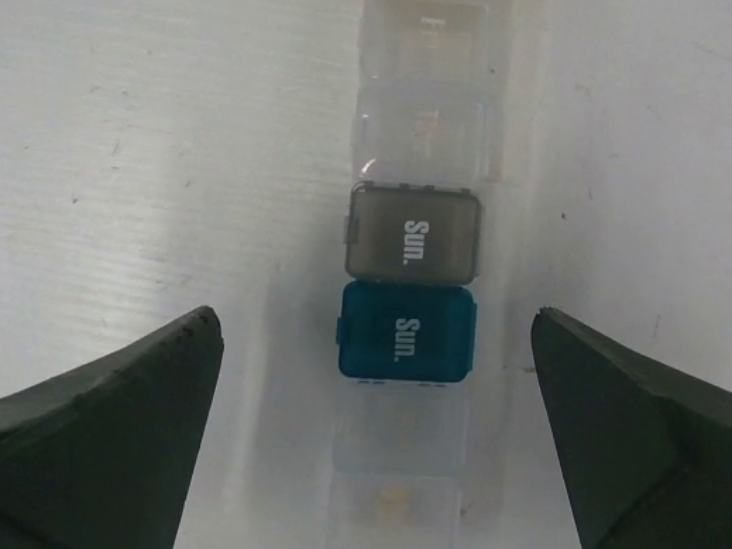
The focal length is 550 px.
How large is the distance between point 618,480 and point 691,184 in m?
0.128

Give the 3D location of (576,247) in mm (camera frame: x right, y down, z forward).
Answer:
(71, -9, 182)

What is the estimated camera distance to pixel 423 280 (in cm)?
15.8

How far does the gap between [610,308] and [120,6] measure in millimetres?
189

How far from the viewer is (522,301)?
18.3 cm

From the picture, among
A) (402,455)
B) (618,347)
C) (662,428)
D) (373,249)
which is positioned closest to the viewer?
(662,428)

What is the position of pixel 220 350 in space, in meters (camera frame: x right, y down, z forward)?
(-0.040, 0.021, 0.155)

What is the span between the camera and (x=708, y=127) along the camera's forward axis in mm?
181

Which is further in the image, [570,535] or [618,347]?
[570,535]

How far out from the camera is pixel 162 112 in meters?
0.176

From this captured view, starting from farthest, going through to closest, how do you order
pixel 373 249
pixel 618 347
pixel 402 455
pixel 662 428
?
pixel 402 455
pixel 373 249
pixel 618 347
pixel 662 428

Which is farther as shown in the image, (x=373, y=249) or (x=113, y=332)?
(x=113, y=332)

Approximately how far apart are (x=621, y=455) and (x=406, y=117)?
10.9 centimetres

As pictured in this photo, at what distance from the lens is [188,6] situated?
0.174 meters

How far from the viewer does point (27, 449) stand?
7.4 cm

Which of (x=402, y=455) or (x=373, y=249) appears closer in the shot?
(x=373, y=249)

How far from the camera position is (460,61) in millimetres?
168

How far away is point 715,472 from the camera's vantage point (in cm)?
6.9

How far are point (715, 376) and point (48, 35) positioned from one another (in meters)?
0.249

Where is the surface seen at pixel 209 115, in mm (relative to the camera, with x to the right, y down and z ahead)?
(-50, -51, 176)

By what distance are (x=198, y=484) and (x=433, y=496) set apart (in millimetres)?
78

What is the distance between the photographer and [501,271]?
0.598 ft
